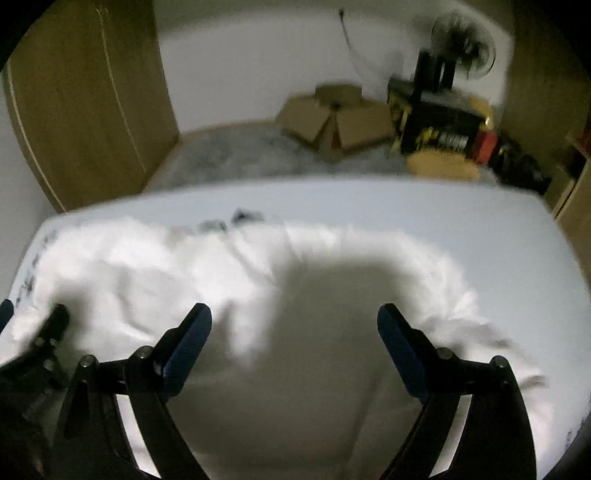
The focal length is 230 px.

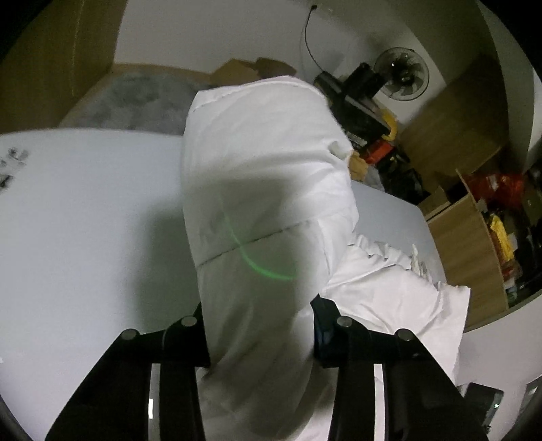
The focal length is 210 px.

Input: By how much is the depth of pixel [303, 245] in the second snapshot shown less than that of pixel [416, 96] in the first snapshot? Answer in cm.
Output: 79.2 cm
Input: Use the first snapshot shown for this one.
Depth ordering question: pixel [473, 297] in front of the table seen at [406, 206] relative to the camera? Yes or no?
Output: Yes
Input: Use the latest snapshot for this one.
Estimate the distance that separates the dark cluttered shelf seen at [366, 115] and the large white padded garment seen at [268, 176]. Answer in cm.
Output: 136.8 cm
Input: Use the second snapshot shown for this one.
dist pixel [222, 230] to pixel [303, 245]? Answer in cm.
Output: 3.5 cm
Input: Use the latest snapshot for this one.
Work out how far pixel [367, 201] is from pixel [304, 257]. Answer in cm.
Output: 42.6 cm
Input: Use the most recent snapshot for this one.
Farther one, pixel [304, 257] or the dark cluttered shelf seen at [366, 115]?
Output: The dark cluttered shelf seen at [366, 115]
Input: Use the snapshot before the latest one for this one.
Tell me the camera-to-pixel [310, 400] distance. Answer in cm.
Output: 14.2 cm
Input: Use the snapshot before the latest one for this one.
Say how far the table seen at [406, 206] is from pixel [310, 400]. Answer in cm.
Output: 26.8 cm
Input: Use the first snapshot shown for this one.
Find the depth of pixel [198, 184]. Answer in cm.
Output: 96.3 cm
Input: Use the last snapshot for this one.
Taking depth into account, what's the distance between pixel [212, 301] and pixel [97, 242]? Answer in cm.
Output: 16.4 cm
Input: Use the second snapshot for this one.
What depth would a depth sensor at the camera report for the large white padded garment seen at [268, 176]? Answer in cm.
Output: 8.9 cm
